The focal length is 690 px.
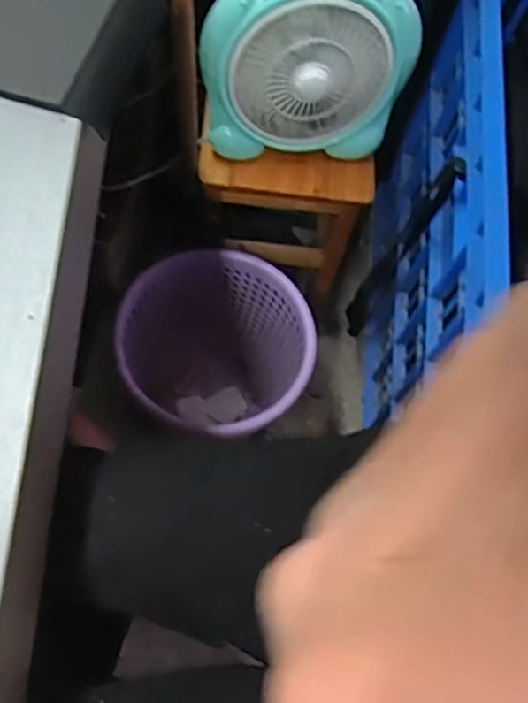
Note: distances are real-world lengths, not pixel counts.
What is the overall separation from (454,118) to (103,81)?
1.570 feet

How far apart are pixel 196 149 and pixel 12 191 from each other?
1.373 feet

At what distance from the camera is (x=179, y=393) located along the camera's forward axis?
3.862ft

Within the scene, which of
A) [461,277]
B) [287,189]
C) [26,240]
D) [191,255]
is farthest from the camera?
[191,255]

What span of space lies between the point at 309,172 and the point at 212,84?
0.167 metres

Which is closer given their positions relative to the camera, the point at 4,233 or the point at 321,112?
the point at 4,233

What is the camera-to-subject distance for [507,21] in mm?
910

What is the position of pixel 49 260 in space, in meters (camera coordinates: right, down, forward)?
(-0.141, -0.060, 0.446)

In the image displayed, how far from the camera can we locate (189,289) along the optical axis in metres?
1.026

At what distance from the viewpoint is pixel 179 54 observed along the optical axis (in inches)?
28.00

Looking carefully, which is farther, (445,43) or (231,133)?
(445,43)

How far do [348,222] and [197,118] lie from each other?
24.5 centimetres

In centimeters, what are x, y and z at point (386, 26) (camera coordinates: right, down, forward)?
(13.1, -34.8, 74.3)

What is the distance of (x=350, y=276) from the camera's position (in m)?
1.320

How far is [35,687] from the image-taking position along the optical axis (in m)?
0.459

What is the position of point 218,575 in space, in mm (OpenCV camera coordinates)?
(-32, 156, 481)

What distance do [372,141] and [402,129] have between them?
33.8cm

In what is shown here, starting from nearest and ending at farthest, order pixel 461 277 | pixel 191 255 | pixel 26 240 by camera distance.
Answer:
pixel 26 240, pixel 461 277, pixel 191 255

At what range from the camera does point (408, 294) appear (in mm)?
1002

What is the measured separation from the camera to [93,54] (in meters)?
0.594

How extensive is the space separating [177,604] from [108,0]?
1.595 ft

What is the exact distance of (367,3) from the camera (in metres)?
0.717
